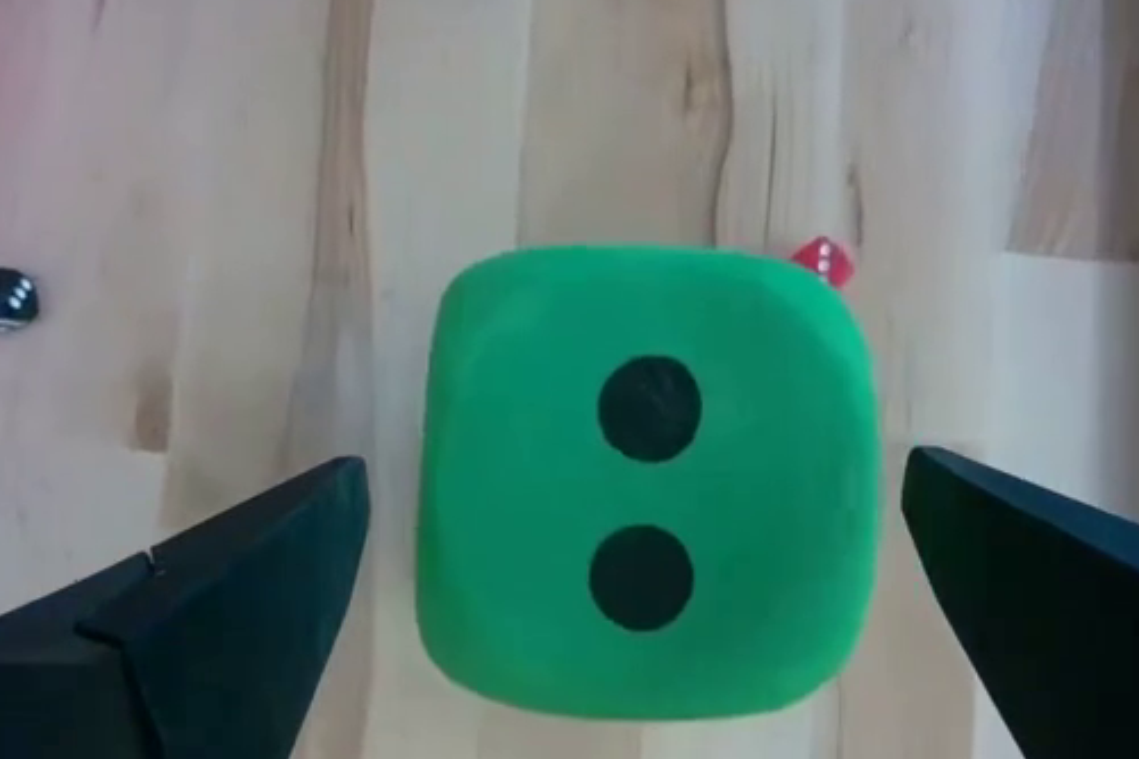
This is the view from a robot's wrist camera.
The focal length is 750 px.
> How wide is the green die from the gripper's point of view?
approximately 7.4 centimetres
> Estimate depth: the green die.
approximately 12.0 centimetres
